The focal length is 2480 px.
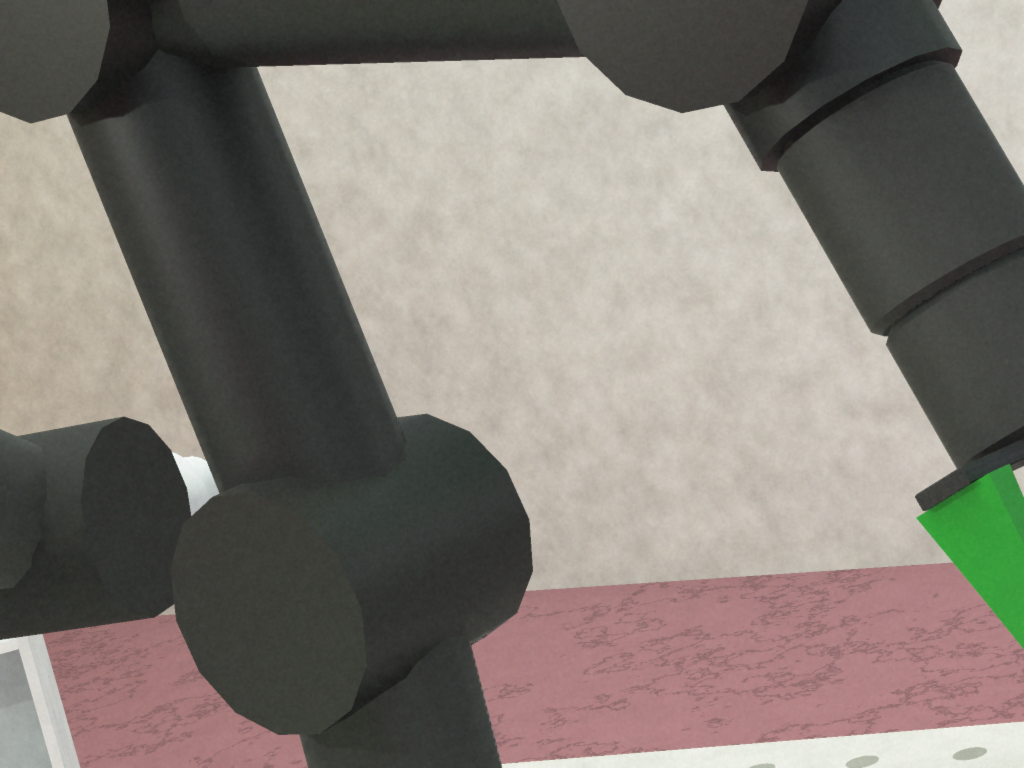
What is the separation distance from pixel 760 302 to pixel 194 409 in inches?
128.47

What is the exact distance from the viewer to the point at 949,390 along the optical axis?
79.4 cm

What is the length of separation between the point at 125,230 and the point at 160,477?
38.5 centimetres

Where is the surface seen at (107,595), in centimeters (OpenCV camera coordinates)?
(-20.9, 10.9, 128.0)

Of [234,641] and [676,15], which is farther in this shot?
[234,641]

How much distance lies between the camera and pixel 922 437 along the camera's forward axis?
4089 millimetres

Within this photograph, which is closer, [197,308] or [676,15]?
[676,15]

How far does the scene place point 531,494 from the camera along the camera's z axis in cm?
457.4

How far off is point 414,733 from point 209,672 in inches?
3.40

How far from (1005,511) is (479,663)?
3498 millimetres

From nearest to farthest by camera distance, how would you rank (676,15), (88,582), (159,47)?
1. (676,15)
2. (159,47)
3. (88,582)

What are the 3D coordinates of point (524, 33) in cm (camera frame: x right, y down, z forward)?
(0.4, -12.3, 86.9)

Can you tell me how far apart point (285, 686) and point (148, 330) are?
161.39 inches

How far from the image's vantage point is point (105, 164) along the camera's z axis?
3.180 feet

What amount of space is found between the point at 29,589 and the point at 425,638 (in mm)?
390

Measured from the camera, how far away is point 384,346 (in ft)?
15.34

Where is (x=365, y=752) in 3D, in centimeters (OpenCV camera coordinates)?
(-5.8, 14.5, 97.6)

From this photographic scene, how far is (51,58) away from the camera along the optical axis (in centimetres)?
94.6

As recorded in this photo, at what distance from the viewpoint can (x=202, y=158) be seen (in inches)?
37.67

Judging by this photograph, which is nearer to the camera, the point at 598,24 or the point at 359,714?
the point at 598,24

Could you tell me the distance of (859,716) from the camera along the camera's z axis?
346.0cm

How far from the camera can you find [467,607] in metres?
0.98

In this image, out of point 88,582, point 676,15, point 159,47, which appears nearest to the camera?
point 676,15
